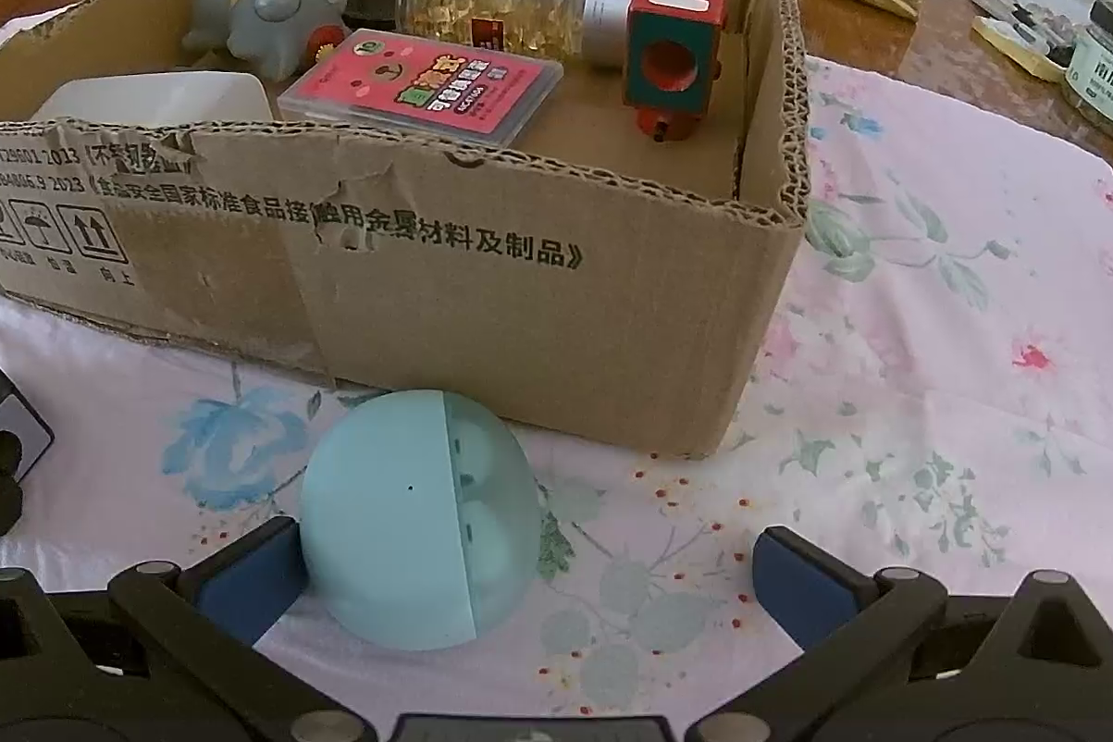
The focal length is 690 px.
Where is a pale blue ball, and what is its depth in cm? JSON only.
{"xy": [415, 516], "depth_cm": 12.1}
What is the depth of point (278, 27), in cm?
21.7
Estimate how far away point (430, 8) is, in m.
0.239
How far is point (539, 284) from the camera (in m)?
0.124
